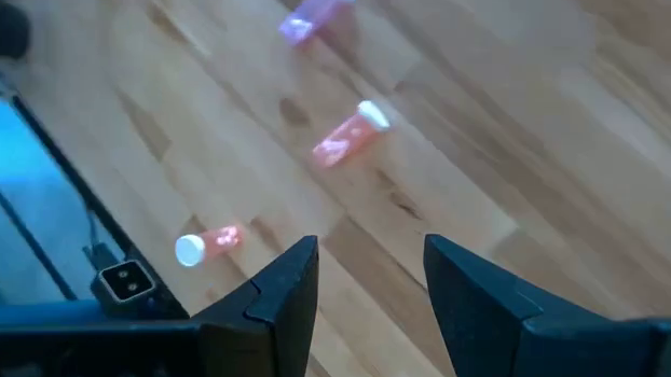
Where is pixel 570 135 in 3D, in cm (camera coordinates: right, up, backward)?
(16.7, 3.8, -24.3)

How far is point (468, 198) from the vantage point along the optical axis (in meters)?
0.273

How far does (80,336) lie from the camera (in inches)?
1.36

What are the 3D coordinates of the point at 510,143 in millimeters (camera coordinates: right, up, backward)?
(131, 34, -258)

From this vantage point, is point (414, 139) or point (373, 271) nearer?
point (414, 139)

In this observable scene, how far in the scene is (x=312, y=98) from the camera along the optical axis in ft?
1.027

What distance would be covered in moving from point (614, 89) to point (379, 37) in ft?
0.567

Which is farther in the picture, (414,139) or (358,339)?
(358,339)

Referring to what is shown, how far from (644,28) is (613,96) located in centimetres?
4.5

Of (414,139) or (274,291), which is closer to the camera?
(274,291)

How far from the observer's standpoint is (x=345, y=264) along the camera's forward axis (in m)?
0.317

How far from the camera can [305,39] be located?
30.9 cm

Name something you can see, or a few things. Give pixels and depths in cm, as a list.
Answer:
- salmon bottle (350, 135): 30.3 cm

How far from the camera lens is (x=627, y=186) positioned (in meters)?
0.234

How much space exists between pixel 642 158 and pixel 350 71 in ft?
0.727

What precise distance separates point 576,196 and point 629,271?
0.063 m

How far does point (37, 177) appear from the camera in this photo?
0.472 m

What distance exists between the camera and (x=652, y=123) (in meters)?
0.225
